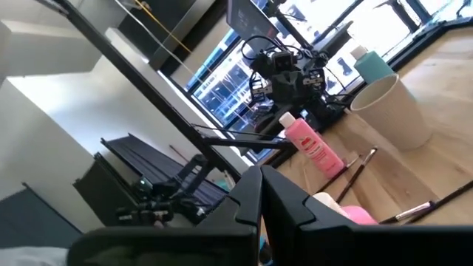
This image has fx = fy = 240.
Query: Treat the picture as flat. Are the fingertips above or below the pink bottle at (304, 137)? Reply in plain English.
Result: In the picture, the fingertips are below the pink bottle at (304, 137).
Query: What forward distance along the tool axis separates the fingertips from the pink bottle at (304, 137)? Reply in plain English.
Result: Only counting the approach direction, the pink bottle at (304, 137) is forward of the fingertip plane by 0.349 m.
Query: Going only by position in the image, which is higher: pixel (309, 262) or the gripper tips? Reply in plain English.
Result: The gripper tips are higher in the image.
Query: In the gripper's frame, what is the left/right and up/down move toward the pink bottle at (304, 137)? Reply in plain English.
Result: To line the gripper up with the pink bottle at (304, 137) in its own frame, it should move 0.115 m right and 0.121 m down.
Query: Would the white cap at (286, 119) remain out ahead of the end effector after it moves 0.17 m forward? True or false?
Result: True.
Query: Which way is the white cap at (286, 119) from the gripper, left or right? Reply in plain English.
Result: The white cap at (286, 119) is positioned to the gripper's right.
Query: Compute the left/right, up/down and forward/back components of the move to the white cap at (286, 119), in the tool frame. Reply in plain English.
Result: Using the gripper's own axes, the move from the fingertips to the white cap at (286, 119) is 0.080 m right, 0.089 m down and 0.370 m forward.
